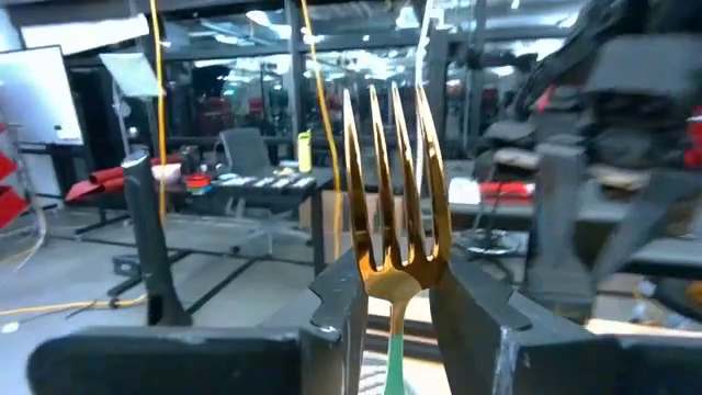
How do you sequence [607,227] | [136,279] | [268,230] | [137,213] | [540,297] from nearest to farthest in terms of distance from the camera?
1. [607,227]
2. [540,297]
3. [137,213]
4. [136,279]
5. [268,230]

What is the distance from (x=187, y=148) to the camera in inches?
88.22

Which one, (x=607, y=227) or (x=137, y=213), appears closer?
(x=607, y=227)

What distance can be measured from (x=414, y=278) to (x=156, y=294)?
2.26 meters

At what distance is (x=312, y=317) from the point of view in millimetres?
62

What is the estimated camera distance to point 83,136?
3.53 meters

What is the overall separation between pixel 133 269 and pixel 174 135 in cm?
182.9

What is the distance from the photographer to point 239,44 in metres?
3.69

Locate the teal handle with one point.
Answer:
(395, 368)

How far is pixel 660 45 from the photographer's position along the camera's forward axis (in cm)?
20.5

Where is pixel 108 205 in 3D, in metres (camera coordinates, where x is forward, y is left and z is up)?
(3.851, 2.695, -0.050)

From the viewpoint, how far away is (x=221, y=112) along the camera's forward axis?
390.6 centimetres

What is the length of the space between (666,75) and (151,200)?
209.8 centimetres

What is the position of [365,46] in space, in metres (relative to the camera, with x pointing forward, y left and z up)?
(3.481, -0.115, 1.520)

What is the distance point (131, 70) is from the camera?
11.283 ft

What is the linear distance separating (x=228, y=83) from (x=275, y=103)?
0.56 metres

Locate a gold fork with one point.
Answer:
[389,209]

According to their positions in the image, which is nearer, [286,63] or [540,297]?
[540,297]

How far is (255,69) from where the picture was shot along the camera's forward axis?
3726 mm
